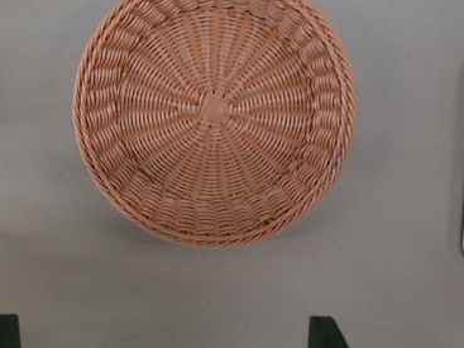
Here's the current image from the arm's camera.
Q1. Say the depth of the basket located at 214,109.
[A] 34.4 cm [B] 86.2 cm [C] 136.5 cm [D] 54.5 cm
A1. D

Q2. right shift needed to reach the basket located at 214,109?
[A] Yes [B] No
A2. A

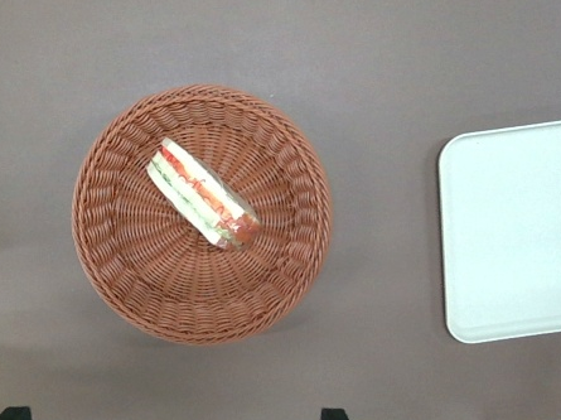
Q3. Say the depth of the basket located at 189,290.
[A] 28.9 cm [B] 60.9 cm [C] 13.7 cm
A3. B

